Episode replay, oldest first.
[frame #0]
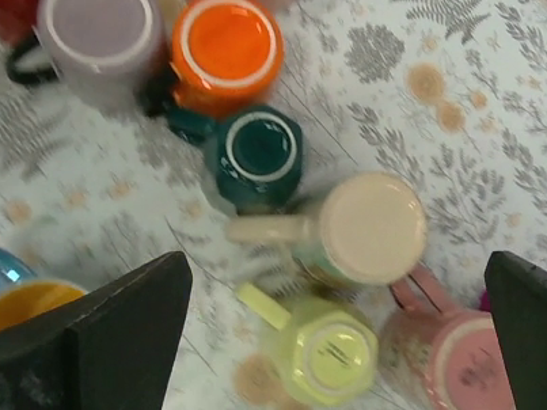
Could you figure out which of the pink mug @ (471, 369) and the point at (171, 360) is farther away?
pink mug @ (471, 369)

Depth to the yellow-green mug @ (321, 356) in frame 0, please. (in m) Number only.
0.356

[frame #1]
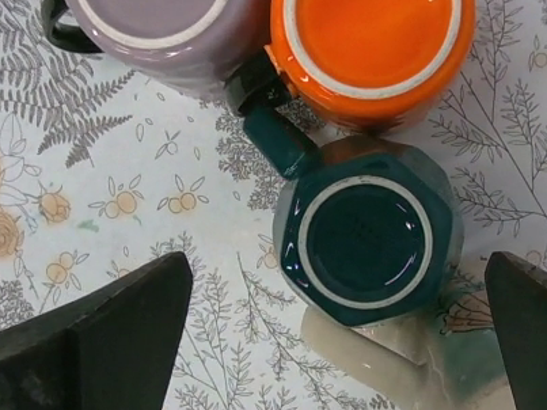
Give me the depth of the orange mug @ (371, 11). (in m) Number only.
0.206

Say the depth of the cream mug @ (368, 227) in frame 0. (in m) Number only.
0.341

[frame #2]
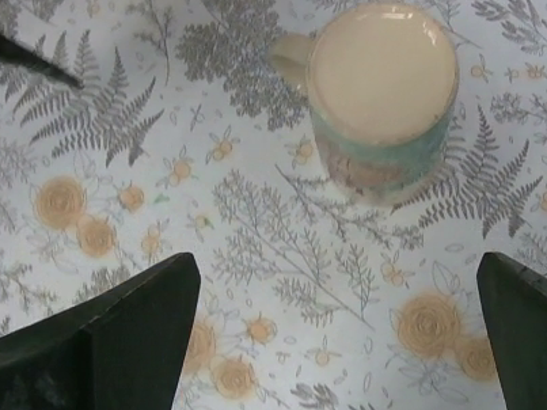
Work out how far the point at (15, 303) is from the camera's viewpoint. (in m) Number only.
0.423

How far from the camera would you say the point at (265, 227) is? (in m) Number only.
0.393

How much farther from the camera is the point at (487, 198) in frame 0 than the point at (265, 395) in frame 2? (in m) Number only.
0.126

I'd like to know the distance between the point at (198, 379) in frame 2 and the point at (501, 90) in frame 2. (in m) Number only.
0.302

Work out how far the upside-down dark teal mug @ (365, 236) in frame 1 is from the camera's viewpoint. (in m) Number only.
0.183

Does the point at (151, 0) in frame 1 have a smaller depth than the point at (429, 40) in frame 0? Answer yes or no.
Yes

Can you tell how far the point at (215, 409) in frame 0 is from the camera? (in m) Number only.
0.449

